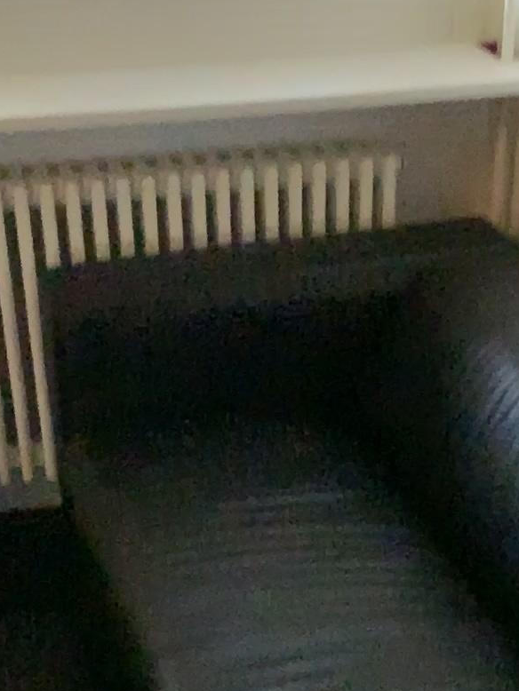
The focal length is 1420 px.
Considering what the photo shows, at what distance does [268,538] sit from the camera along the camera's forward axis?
80.6 inches

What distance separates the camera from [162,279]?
245cm

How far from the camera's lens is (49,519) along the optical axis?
2.95 metres

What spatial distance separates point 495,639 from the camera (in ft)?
6.07

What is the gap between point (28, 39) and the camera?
2.70 m

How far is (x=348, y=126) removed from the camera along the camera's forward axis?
286 centimetres

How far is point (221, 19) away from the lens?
278 centimetres

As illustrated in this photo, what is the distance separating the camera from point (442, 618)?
6.13 ft

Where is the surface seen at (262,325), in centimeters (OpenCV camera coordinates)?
(0, -3, 250)

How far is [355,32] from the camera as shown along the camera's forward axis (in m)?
2.80
